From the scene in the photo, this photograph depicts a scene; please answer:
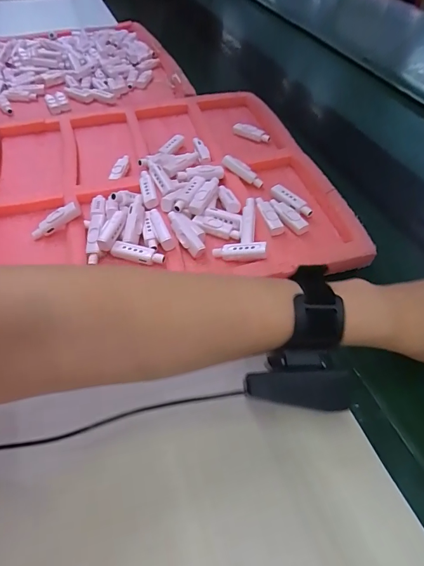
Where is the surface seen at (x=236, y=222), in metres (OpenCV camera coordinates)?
(0.026, -0.065, 0.409)

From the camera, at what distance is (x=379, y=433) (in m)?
0.295

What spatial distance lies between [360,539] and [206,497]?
103 millimetres

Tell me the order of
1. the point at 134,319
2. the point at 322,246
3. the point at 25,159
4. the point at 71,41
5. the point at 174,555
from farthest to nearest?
the point at 71,41
the point at 25,159
the point at 322,246
the point at 174,555
the point at 134,319

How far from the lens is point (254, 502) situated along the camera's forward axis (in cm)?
26.3

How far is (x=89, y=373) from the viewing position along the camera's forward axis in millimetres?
209

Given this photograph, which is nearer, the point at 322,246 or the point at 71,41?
the point at 322,246

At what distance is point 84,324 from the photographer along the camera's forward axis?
19.7 centimetres

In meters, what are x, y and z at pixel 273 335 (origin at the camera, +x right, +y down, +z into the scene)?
(0.039, 0.033, 0.241)

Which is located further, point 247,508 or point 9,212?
point 9,212

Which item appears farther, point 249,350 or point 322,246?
point 322,246

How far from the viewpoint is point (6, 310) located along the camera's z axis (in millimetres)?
180

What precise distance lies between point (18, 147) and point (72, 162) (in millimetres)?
100

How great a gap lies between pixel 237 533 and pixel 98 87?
0.652m

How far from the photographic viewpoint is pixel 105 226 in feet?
1.276

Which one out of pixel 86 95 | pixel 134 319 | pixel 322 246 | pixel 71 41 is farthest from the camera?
pixel 71 41

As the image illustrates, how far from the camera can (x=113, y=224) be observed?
38.6 centimetres

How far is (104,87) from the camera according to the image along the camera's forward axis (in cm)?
63.0

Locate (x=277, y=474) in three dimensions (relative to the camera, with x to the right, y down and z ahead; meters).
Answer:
(0.046, 0.135, 0.270)

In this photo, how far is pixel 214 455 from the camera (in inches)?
10.95

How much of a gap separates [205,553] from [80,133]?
531mm

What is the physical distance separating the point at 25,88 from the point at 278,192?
1.521 ft

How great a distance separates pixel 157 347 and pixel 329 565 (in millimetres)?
178
